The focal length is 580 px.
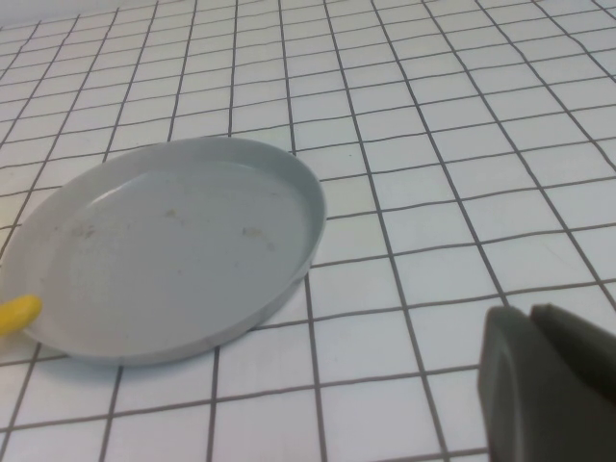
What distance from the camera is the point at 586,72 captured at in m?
0.466

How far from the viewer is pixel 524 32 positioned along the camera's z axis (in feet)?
1.766

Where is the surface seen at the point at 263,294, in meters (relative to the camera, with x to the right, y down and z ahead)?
(-0.024, 0.028, 0.320)

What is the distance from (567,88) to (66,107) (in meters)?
0.426

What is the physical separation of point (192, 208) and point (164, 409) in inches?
6.08

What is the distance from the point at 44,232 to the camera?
374mm

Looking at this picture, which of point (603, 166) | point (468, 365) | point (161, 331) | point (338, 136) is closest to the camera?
point (468, 365)

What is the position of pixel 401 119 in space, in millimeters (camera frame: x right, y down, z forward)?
(73, -95, 447)

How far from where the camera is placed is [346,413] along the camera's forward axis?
25.9 cm

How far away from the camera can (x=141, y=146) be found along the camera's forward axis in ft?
1.530

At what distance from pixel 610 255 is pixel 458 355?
0.107 metres

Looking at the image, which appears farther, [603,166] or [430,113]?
[430,113]

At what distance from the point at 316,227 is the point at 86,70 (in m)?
0.375

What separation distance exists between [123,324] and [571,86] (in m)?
0.370

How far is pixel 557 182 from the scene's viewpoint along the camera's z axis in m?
0.364

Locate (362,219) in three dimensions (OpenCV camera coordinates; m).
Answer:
(0.035, -0.015, 0.361)

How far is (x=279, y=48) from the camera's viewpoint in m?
0.582

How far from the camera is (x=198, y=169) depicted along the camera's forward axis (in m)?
0.423

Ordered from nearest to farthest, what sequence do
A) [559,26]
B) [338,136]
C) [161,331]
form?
[161,331], [338,136], [559,26]

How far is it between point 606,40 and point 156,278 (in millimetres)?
429

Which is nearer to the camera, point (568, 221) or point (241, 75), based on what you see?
point (568, 221)

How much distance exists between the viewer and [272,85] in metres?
0.522

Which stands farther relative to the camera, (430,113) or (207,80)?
(207,80)
